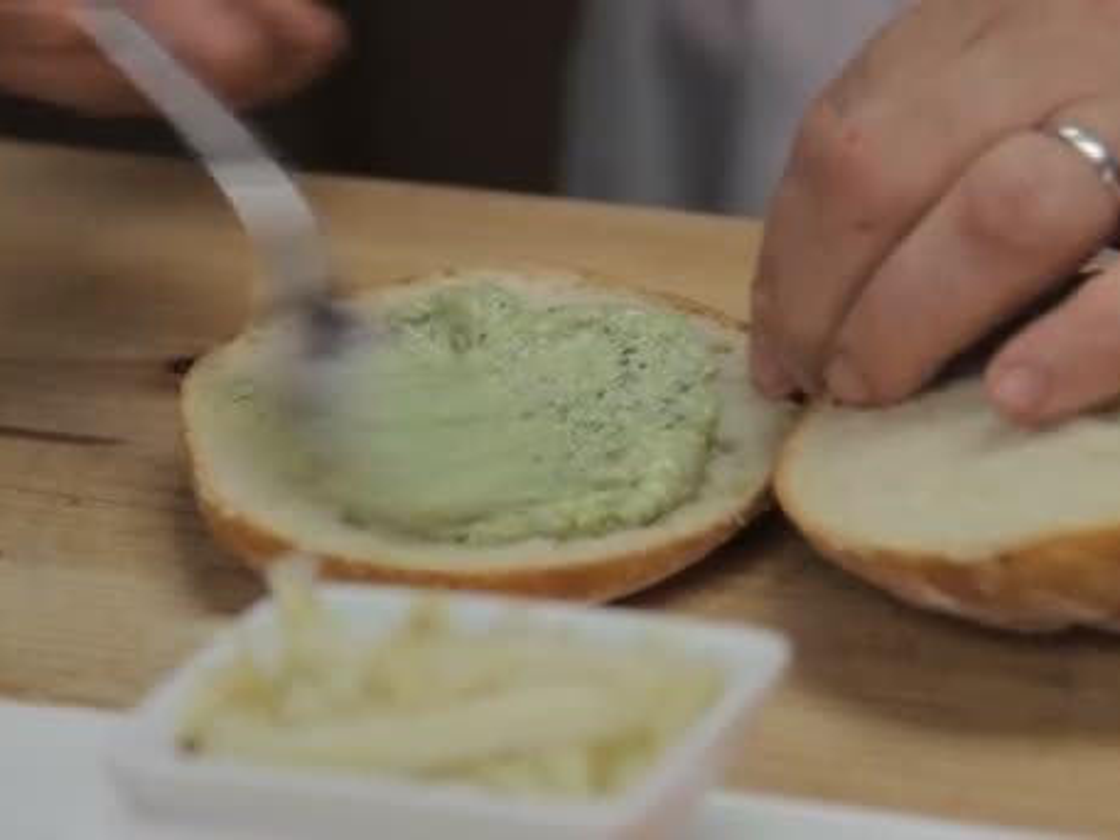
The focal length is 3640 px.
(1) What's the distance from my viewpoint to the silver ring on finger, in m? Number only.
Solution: 0.659
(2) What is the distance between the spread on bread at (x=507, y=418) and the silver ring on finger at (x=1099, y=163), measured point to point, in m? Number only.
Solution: 0.120
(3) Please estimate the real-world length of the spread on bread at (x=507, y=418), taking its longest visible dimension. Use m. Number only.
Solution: 0.086
